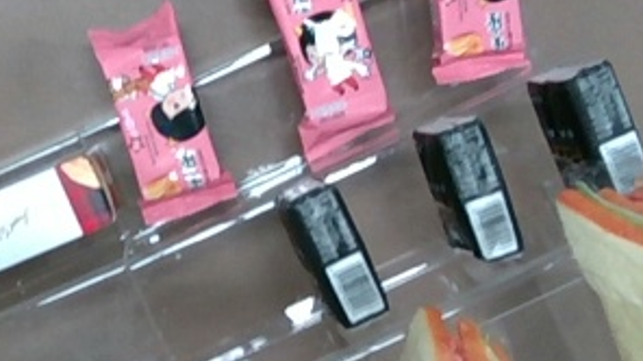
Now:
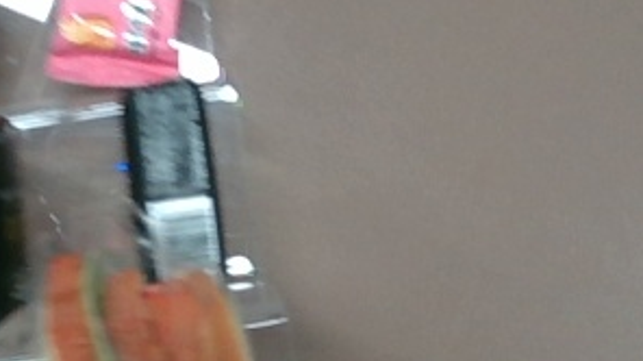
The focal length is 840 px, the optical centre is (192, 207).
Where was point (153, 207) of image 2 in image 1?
[602, 148]
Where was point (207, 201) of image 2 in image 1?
[634, 134]
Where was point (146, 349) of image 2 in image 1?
out of view
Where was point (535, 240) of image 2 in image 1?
out of view
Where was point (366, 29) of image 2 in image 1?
out of view
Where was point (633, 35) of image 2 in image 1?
out of view
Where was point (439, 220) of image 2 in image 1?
out of view
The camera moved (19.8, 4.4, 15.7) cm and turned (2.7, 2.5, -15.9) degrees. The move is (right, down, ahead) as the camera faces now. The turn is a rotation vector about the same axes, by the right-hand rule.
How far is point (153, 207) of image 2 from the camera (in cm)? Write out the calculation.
In image 1: (602, 148)
Lens distortion: small
Without the rotation = (602, 148) rotated by (-2.7, -2.5, 15.9) degrees = (553, 295)
Parallax in x = 553 − 153 = 400 px
Pixels from centre = 553 − 192 = 361 px
Depth = (focal length × move right − pixels from centre × move ahead) / parallax = (840 × 19.8 − 361 × 15.7) / 400 = (16632 − 5667.7) / 400 = 10964.3 / 400 = 27.4 cm
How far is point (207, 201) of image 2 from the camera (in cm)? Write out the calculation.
In image 1: (634, 134)
Lens distortion: small
Without the rotation = (634, 134) rotated by (-2.7, -2.5, 15.9) degrees = (586, 291)
Parallax in x = 586 − 207 = 379 px
Pixels from centre = 586 − 192 = 394 px
Depth = (focal length × move right − pixels from centre × move ahead) / parallax = (840 × 19.8 − 394 × 15.7) / 379 = (16632 − 6185.8) / 379 = 10446.2 / 379 = 27.6 cm
